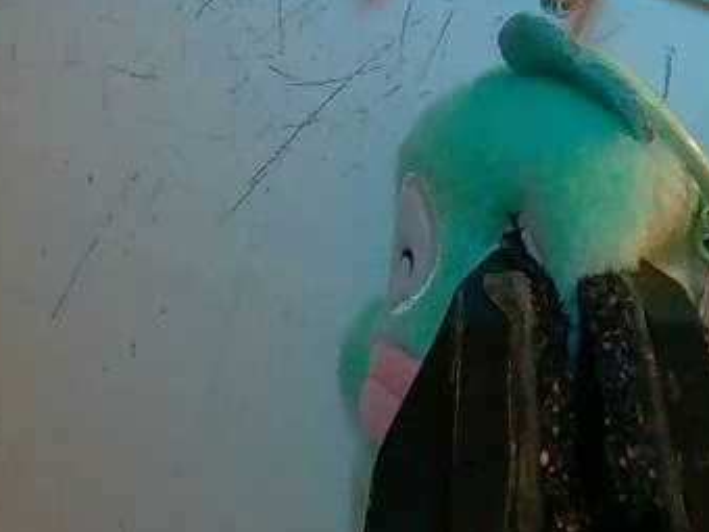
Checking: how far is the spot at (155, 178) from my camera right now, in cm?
20.0 centimetres

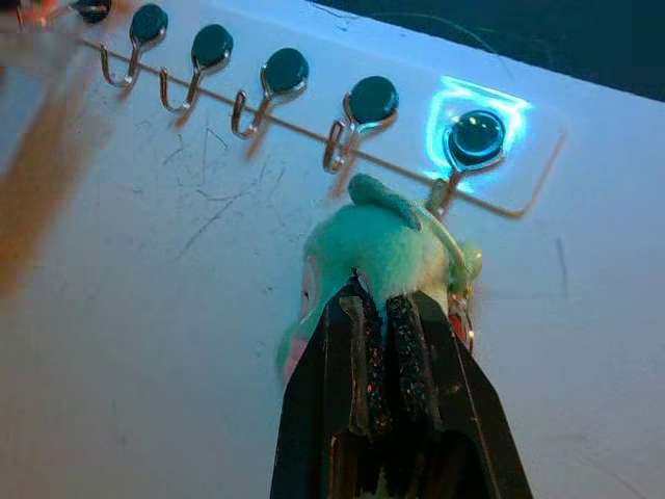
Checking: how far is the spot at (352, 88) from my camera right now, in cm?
17.7 centimetres

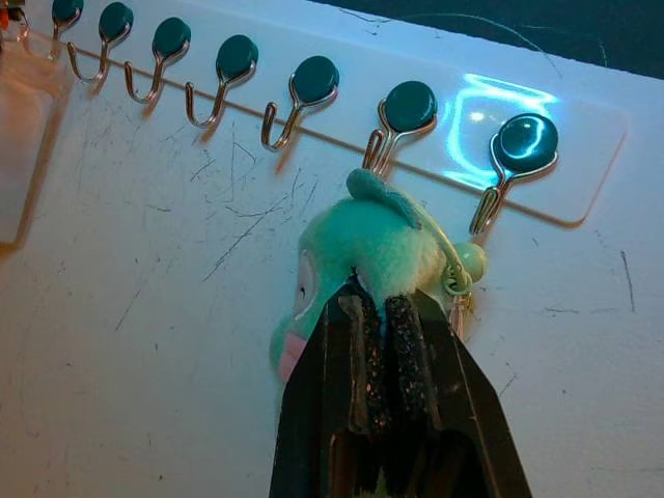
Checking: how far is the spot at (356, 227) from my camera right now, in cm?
10.8 centimetres

